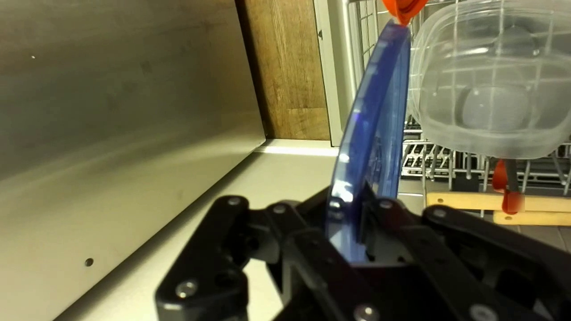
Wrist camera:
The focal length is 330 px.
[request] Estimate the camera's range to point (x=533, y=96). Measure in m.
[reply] 0.309 meters
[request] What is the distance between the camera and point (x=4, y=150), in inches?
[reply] 18.1 inches
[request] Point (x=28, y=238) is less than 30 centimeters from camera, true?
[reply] no
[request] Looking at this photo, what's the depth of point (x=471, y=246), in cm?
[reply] 11.0 centimeters
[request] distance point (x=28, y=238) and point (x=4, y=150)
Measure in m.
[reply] 0.135 meters
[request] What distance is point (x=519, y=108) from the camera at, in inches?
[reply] 12.4 inches
